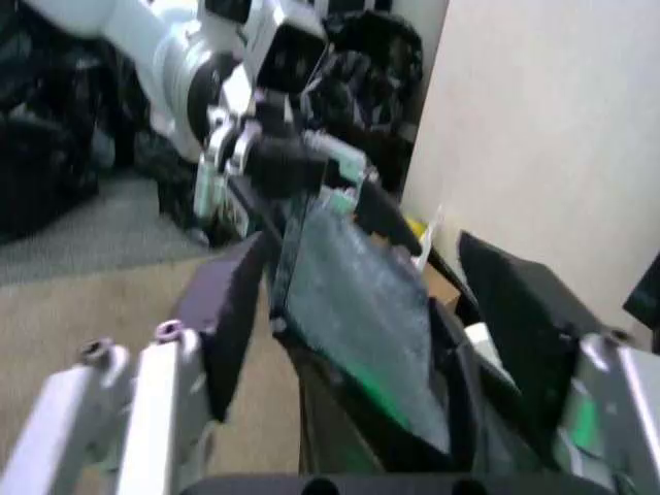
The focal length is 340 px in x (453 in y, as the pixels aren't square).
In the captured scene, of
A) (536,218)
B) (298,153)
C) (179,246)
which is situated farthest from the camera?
(179,246)

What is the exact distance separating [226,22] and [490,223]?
48.6 cm

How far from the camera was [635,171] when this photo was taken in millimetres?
390

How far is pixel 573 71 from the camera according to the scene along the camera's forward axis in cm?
44.2

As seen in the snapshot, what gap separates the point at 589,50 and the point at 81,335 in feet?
2.50

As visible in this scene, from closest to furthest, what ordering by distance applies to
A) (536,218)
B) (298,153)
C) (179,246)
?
(298,153) → (536,218) → (179,246)

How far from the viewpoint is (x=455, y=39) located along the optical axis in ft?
2.03

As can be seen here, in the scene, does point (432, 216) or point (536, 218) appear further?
point (432, 216)

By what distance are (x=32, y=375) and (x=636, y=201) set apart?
804mm

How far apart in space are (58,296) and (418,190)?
27.47 inches

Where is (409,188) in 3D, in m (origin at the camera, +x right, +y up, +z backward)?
(0.192, 0.107, -0.775)

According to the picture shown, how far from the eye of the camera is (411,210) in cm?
77.5

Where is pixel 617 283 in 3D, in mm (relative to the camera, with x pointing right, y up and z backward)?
(363, -31, -414)

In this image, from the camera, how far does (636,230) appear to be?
0.39 metres

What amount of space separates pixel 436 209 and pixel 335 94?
273 millimetres

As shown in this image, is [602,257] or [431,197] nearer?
[602,257]

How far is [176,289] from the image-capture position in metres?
0.59

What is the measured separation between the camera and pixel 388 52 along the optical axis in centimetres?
95.3

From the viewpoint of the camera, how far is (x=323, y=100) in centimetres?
66.0

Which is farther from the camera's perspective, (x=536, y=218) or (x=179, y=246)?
(x=179, y=246)

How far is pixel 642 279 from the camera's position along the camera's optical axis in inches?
14.08

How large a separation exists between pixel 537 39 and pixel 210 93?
47.0 cm

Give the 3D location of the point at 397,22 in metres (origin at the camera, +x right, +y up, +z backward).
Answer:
(0.197, 0.475, -0.927)
